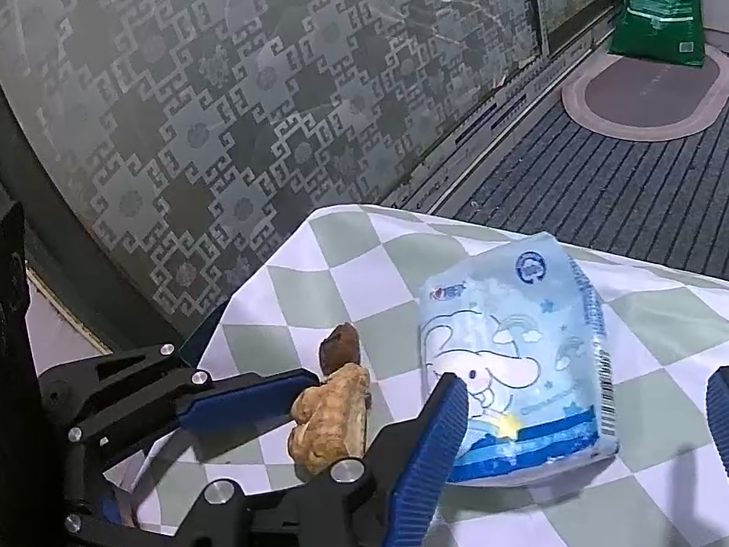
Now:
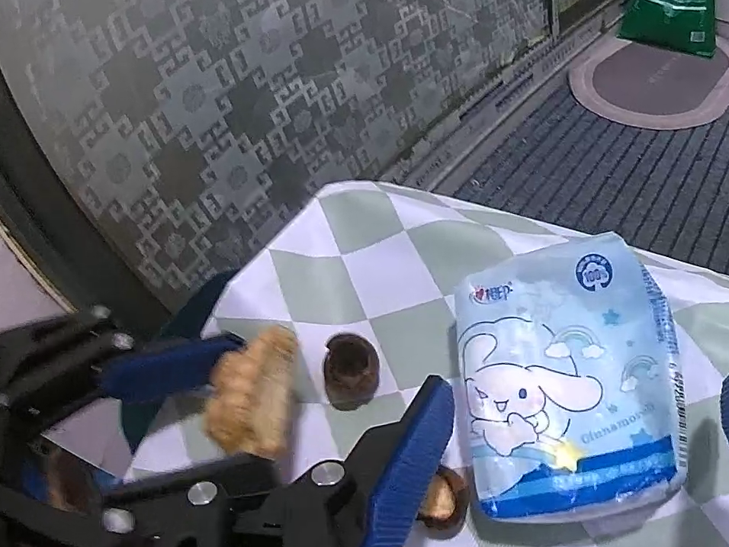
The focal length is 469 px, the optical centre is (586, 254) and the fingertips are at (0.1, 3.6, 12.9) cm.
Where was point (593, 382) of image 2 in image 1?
[532, 362]
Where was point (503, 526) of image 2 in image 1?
[454, 489]
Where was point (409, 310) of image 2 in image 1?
[386, 312]
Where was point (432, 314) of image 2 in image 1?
[405, 314]
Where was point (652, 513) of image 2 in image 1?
[589, 480]
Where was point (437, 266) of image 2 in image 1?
[408, 273]
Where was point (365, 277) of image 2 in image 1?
[349, 286]
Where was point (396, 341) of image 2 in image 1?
[375, 339]
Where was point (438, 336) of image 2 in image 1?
[409, 332]
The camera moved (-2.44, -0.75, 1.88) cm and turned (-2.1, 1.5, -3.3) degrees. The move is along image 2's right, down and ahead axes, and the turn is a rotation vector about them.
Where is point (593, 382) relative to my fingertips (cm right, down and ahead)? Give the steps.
Same point in image 1: (532, 362)
Lens distortion: small
With the camera's turn undone = (532, 362) rotated by (2.1, -1.5, 3.3) degrees = (514, 341)
Disparity in x = 514 − 593 = -79 px
Pixels from centre = 514 − 586 = -72 px
Depth = (focal length × move right − pixels from centre × move ahead) / disparity = (469 × (-2.44) − (-72) × 1.88) / (-79) = (-1144.36 − (-135.36)) / (-79) = -1009 / (-79) = 12.8 cm
Right of the camera = (x − centre x) × depth / focal length = (593 − 586) × 12.8 / 469 = 0.2 cm
Down from the camera = (y − centre y) × depth / focal length = (382 − 254) × 12.8 / 469 = 3.5 cm
From the fingertips = (right, down, depth) − fingertips = (0.2, 3.5, 12.8) − (0.1, 3.6, 12.9) = (0.1, -0.1, -0.1) cm
Between the fingers? yes
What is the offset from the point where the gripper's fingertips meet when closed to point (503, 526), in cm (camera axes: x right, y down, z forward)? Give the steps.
Same point in image 1: (454, 489)
Lens distortion: too large to triangulate
Estimated depth ≈ 11.6 cm
Right of the camera ≈ -2.4 cm
Down from the camera ≈ 7.7 cm
From the fingertips = (right, down, depth) − fingertips = (-2.4, 7.7, 11.6) − (0.1, 3.6, 12.9) = (-2.5, 4.1, -1.3) cm
Between the fingers? no
